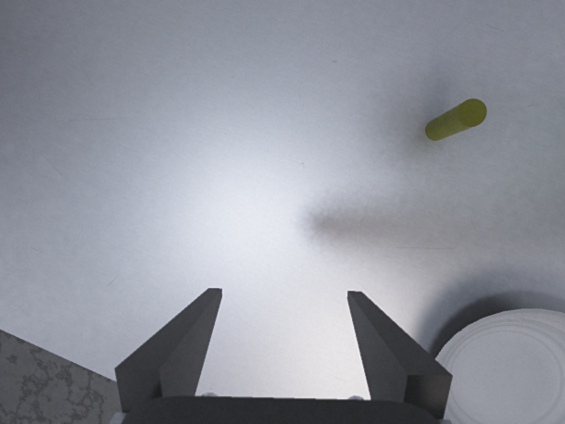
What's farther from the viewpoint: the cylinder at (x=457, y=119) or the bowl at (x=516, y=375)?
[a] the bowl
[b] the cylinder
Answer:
[a] the bowl
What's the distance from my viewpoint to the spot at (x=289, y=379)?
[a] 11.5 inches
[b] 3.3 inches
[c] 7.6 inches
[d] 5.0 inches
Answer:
[a] 11.5 inches
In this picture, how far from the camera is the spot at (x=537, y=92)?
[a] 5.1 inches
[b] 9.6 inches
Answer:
[b] 9.6 inches
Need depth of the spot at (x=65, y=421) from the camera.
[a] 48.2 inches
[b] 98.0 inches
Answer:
[a] 48.2 inches
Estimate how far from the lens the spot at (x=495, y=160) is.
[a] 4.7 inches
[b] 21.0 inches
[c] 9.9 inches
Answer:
[c] 9.9 inches
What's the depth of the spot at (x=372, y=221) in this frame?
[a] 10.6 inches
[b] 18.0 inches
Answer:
[a] 10.6 inches
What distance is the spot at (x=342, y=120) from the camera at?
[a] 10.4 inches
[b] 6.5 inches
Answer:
[a] 10.4 inches
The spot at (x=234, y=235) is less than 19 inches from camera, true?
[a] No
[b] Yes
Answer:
[b] Yes
